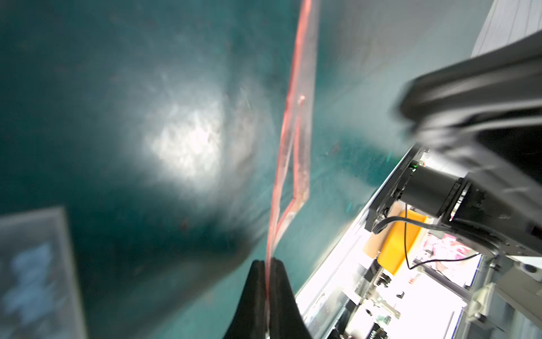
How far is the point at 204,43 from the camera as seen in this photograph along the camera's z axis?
4.7 cm

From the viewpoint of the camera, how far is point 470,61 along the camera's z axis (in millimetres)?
64

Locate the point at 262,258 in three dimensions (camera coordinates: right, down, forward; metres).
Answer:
(-0.003, 0.050, 0.109)

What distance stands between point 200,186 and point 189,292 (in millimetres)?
47

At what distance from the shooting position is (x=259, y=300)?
6.8 cm

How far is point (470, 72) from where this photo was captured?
6.0cm

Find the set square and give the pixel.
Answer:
[305,73]

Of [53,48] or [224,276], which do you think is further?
[224,276]

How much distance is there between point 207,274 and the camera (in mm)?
82

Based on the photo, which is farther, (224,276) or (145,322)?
(224,276)

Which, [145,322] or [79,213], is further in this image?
[145,322]

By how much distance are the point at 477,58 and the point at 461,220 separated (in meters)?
0.310

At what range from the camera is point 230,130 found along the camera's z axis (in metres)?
0.061

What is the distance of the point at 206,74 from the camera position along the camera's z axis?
50mm

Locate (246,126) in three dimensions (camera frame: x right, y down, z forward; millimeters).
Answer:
(-7, -12, 65)

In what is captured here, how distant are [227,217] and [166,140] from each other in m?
0.038

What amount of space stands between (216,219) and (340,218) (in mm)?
145

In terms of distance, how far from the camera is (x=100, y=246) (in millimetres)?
49
